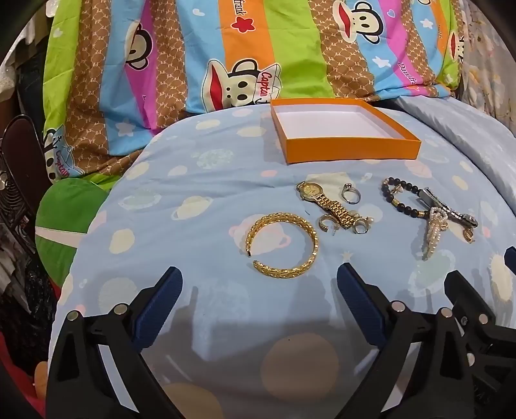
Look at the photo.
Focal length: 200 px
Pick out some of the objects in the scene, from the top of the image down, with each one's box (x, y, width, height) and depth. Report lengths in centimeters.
1. orange box: [271, 98, 150, 65]; 30.0 cm
2. black bead bracelet: [381, 177, 48, 42]; 18.2 cm
3. gold wristwatch: [296, 181, 61, 48]; 19.3 cm
4. gold bangle bracelet: [245, 212, 74, 67]; 17.5 cm
5. silver ring: [352, 218, 20, 16]; 15.7 cm

